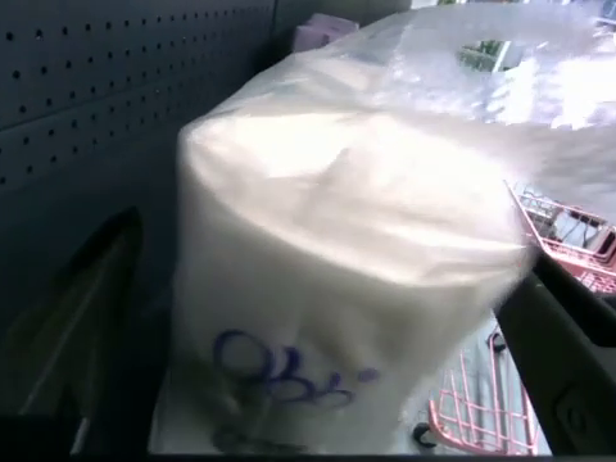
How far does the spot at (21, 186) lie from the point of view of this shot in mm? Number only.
316
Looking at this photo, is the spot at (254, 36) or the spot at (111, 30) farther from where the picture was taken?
spot at (254, 36)
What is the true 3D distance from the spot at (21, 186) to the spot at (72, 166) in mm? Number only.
56
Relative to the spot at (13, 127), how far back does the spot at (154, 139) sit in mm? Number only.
165
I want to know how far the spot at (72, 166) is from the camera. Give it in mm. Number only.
364
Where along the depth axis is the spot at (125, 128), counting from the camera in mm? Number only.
424
